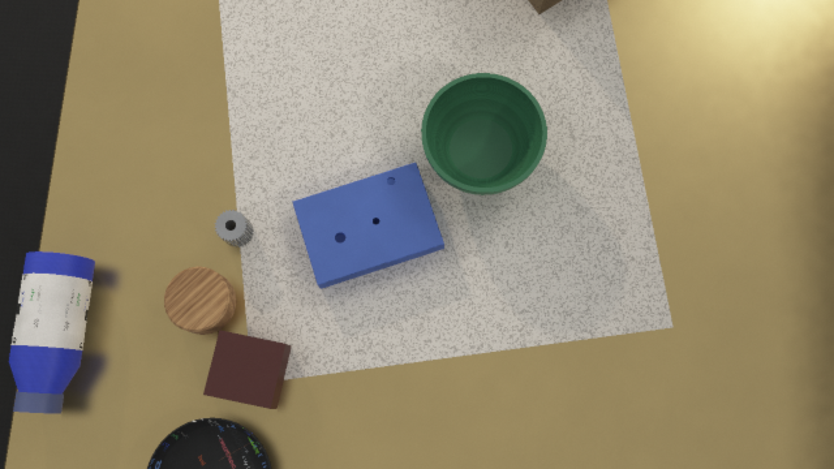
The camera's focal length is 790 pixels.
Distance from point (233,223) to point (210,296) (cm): 5.7
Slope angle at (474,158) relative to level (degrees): 0
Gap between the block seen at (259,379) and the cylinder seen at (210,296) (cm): 0.5
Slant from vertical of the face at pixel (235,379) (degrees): 90
